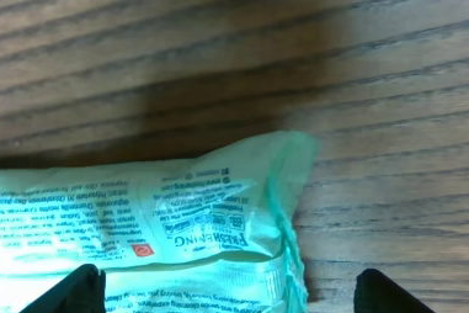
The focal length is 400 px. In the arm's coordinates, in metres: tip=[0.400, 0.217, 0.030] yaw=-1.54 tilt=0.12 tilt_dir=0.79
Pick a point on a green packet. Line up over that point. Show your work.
Green packet: at (176, 223)
Where the gripper would land: (241, 268)
Offset right in the picture ≈ -0.017 m
Offset up in the picture ≈ 0.012 m
Picture right, in the arm's axes = (cos(yaw), sin(yaw)) = (cos(-1.54), sin(-1.54)) = (0.031, -1.000)
Picture up, in the arm's axes = (-sin(yaw), cos(yaw)) = (1.000, 0.031)
Move = offset right × picture right + offset up × picture up = -0.017 × (0.031, -1.000) + 0.012 × (1.000, 0.031) = (0.011, 0.017) m
Target = tip + move = (0.400, 0.217) + (0.011, 0.017) = (0.411, 0.234) m
Distance to move = √(0.011² + 0.017²) = 0.02025 m
Lined up before the move (within 0.02 m)? 0.02025 ≥ 0.02, so no
